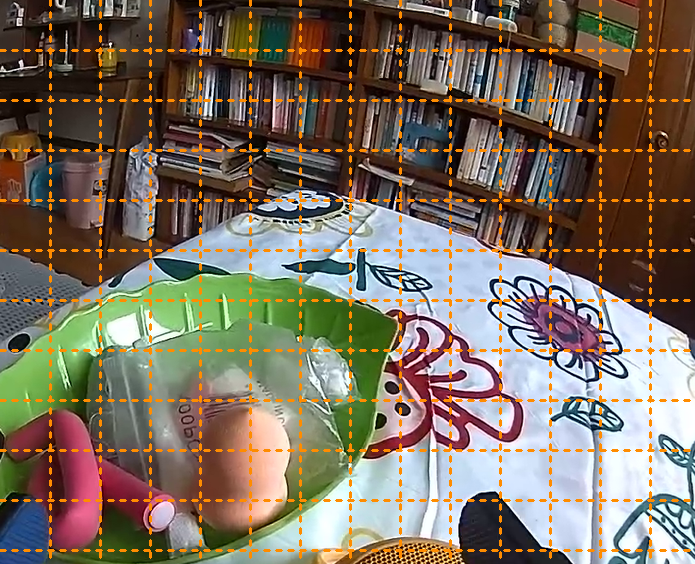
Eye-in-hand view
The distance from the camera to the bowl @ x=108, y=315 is 26.5 centimeters.
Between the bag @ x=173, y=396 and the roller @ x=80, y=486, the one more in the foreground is the roller.
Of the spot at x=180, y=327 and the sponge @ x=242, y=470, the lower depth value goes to the sponge @ x=242, y=470.
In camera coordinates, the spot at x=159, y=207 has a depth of 206.5 centimeters.
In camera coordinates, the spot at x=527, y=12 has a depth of 143.5 centimeters.
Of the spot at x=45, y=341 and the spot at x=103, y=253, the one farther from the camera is the spot at x=103, y=253.
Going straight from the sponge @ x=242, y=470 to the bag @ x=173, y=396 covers 7.1 centimeters.
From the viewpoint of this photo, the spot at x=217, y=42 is 176.4 centimeters away.
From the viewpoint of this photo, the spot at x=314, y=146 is 173.1 centimeters away.
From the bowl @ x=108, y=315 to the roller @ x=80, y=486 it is 13.4 centimeters.
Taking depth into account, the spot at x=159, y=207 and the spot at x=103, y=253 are 32.8 centimeters apart.
